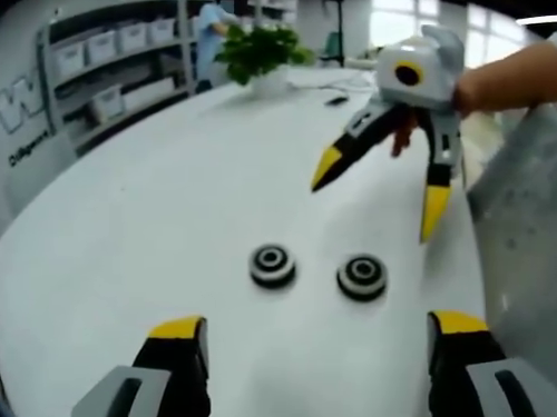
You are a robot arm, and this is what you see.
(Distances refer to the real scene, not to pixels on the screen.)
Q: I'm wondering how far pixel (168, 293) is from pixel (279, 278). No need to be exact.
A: roughly 12 centimeters
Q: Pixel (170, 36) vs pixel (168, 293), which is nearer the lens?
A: pixel (168, 293)
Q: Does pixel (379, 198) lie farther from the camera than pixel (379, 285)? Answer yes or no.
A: yes
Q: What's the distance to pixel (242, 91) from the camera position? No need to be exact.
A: roughly 105 centimeters
